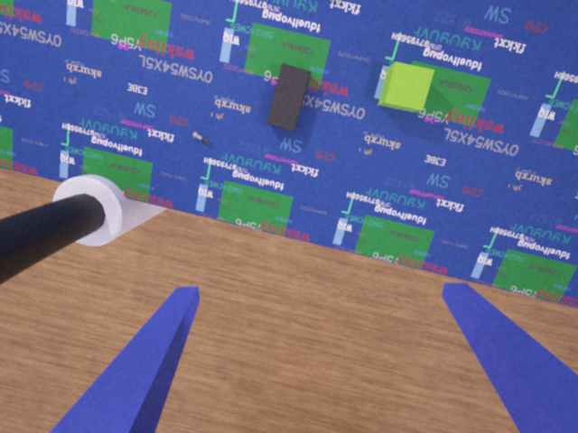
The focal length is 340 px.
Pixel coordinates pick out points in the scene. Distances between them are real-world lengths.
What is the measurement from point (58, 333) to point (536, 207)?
1.571 metres

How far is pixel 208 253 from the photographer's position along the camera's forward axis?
46.76 inches

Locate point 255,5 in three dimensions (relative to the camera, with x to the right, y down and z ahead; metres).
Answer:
(-0.037, -0.228, 0.368)

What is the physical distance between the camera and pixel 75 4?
38.0 cm

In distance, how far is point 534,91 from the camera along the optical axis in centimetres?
37.0

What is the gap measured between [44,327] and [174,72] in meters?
1.372

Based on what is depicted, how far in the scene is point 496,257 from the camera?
422 mm

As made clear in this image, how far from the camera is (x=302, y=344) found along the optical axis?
1256 mm

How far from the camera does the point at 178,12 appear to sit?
1.230ft

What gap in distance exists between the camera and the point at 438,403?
1.282 m

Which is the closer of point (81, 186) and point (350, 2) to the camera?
point (350, 2)

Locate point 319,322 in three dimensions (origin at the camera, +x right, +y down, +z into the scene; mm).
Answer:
(109, 382, 1228)

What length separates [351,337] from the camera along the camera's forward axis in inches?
48.61

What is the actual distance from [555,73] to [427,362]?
1.131 m

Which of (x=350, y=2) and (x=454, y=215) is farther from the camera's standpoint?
(x=454, y=215)

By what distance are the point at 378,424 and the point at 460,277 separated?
1.164 metres

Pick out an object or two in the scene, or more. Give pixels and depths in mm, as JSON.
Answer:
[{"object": "cube", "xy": [405, 87], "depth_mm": 342}, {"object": "block", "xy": [288, 97], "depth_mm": 368}, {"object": "bolt", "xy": [200, 138], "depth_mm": 403}]

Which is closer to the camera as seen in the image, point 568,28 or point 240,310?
point 568,28
